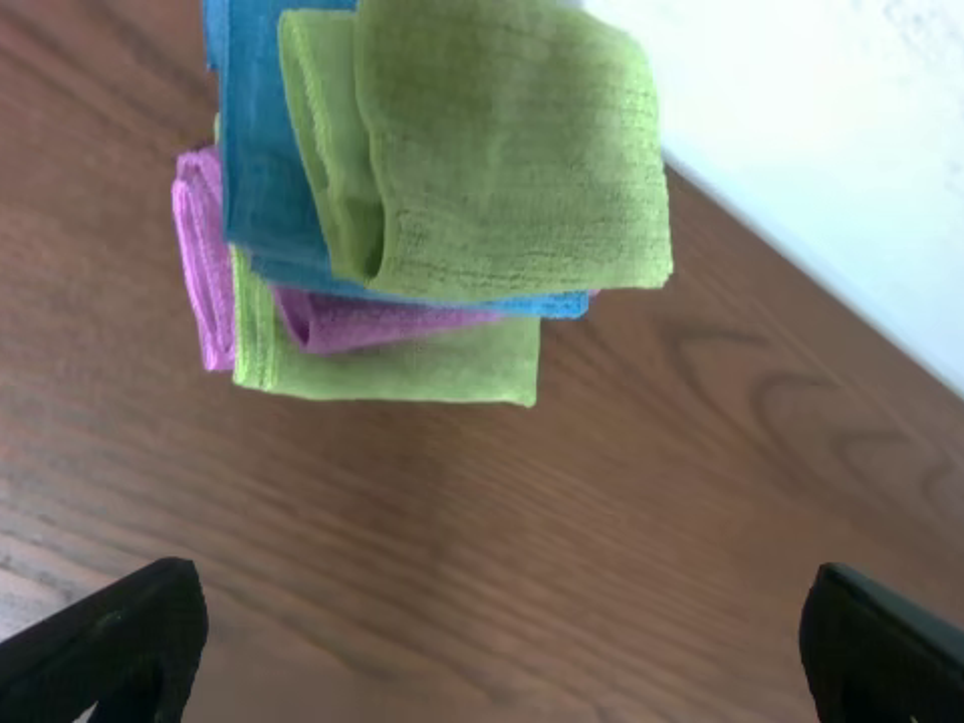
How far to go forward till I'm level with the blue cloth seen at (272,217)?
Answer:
about 14.7 centimeters
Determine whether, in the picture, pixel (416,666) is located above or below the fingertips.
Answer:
below
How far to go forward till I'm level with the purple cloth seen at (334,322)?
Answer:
about 16.1 centimeters
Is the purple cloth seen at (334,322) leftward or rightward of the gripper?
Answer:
left
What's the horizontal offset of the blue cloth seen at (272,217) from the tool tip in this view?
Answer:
left by 7.5 centimeters
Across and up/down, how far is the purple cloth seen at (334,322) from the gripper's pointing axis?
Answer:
left by 6.2 centimeters, down by 2.4 centimeters
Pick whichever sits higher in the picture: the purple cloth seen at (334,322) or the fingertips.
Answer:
the purple cloth seen at (334,322)
